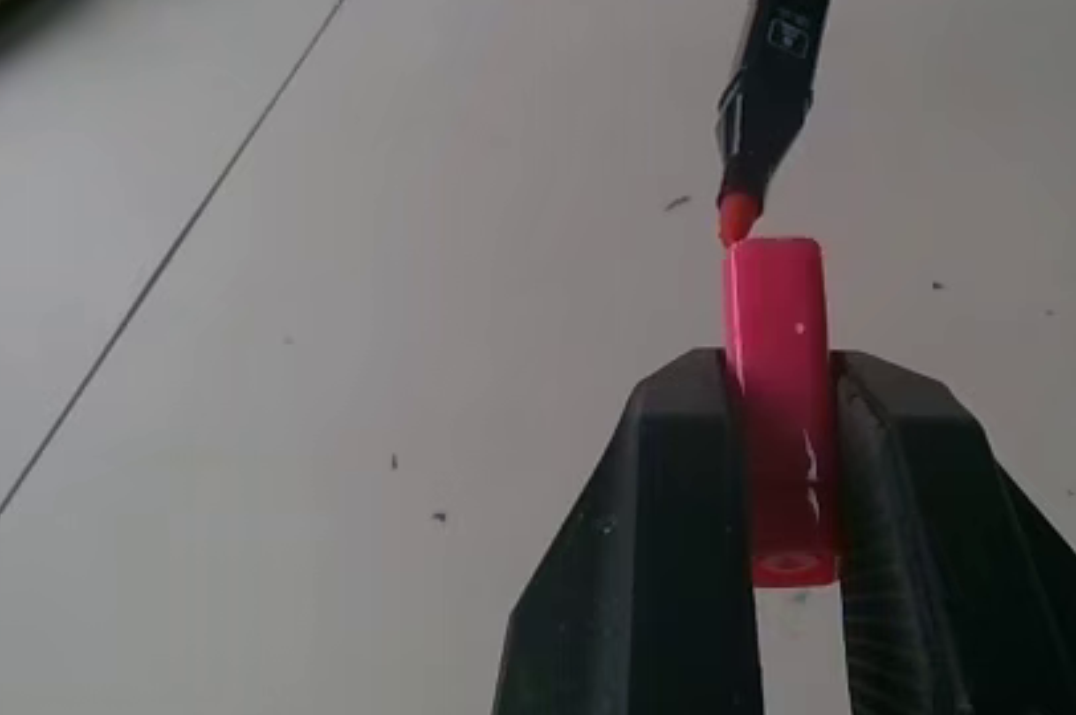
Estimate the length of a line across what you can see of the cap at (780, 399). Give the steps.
Real size ≈ 3.2 cm
Edges: (769, 240), (795, 586)
Size in the image = √((795 − 769)² + (586 − 240)²) = 347 px
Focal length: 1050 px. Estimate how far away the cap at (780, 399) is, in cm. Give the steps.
Distance from the camera = focal length × real size / size in the image = 1050 × 3.2 / 347 = 9.7 cm
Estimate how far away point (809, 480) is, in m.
0.091
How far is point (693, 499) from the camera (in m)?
0.072
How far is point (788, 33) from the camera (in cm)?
13.2
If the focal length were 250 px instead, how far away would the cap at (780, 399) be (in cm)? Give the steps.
Distance from the camera = focal length × real size / size in the image = 250 × 3.2 / 347 = 2.3 cm
